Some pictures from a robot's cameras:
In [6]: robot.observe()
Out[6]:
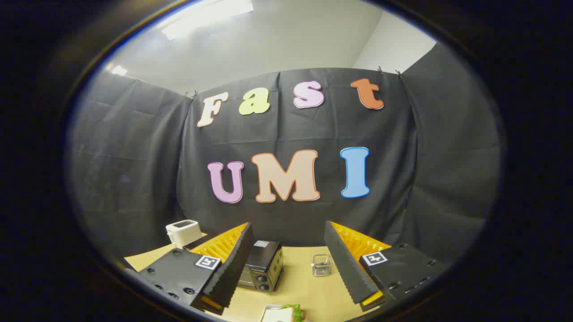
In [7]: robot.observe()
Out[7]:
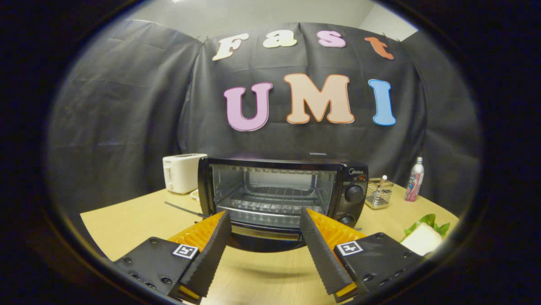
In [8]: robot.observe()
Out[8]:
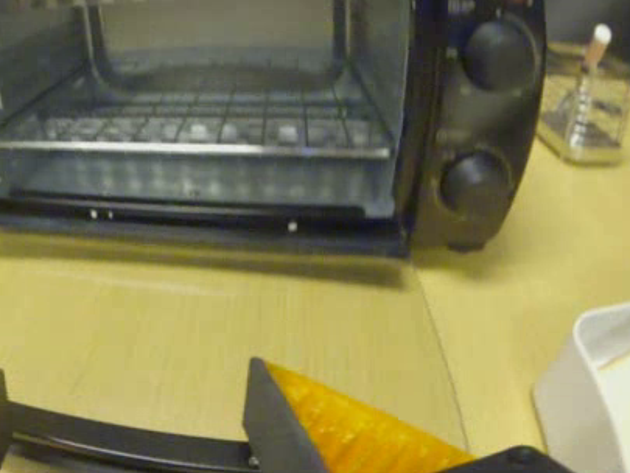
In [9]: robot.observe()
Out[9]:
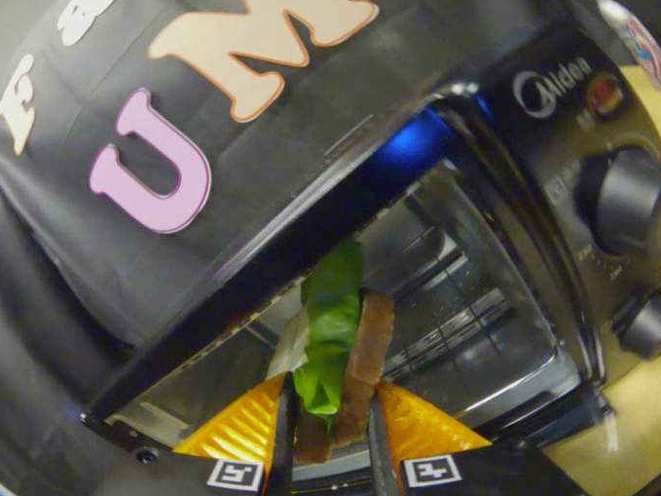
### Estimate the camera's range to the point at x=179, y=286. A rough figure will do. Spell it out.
seventy-one centimetres

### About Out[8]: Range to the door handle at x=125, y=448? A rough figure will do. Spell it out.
thirteen centimetres

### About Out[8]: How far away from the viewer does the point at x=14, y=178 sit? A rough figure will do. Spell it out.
twenty-seven centimetres

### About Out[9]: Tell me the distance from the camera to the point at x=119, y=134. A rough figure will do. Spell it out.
fifty-four centimetres

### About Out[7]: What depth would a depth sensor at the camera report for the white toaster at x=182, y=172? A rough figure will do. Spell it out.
fifty-one centimetres

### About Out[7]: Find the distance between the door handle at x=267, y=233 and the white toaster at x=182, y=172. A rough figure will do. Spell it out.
forty-three centimetres

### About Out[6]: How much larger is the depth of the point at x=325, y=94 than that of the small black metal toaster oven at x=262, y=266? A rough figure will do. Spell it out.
forty-two centimetres

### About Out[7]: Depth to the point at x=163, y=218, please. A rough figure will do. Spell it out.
thirty centimetres

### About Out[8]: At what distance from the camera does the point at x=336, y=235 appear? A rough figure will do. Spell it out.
twenty-seven centimetres

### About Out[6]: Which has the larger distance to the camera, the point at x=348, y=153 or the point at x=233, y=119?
the point at x=233, y=119

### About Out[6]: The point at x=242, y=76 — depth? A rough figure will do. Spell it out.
ninety-two centimetres

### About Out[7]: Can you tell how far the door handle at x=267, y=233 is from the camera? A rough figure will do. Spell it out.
twenty-seven centimetres

